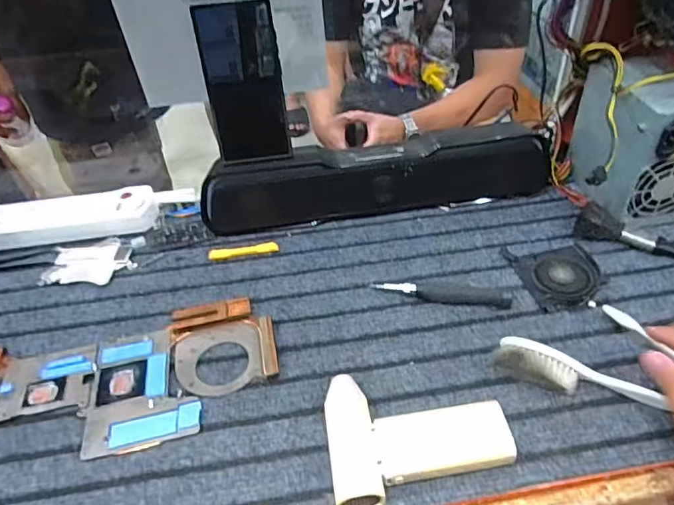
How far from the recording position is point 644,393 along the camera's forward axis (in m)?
0.39

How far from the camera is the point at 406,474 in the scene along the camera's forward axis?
1.192ft

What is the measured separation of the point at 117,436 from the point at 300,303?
0.671 ft

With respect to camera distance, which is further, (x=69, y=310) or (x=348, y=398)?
(x=69, y=310)

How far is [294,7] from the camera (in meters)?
0.55

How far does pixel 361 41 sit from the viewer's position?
1.16 metres

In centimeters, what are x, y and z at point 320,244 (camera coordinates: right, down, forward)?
(-1.9, -0.9, 59.7)

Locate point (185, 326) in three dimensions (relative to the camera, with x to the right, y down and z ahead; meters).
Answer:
(-0.153, 0.075, 0.510)

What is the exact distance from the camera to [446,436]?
1.242ft

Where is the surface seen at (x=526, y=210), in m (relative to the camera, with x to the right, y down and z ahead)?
(0.241, -0.053, 0.614)

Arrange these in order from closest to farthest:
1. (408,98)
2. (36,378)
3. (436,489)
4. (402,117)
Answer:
(436,489) < (36,378) < (402,117) < (408,98)

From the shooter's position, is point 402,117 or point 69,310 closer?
point 69,310

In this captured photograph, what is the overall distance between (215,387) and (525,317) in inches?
12.11

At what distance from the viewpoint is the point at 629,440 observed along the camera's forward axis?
1.260ft

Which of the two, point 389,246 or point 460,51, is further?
point 460,51

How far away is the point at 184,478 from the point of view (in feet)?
1.31

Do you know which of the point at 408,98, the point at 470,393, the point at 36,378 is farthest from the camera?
the point at 408,98

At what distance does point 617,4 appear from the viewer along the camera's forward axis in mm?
556

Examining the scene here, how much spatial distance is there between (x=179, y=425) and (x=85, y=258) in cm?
27.6

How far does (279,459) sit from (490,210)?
1.289 ft

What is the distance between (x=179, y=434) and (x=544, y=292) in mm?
375

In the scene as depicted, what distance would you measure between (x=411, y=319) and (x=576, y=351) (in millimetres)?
160

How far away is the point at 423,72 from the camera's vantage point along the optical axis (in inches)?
44.16
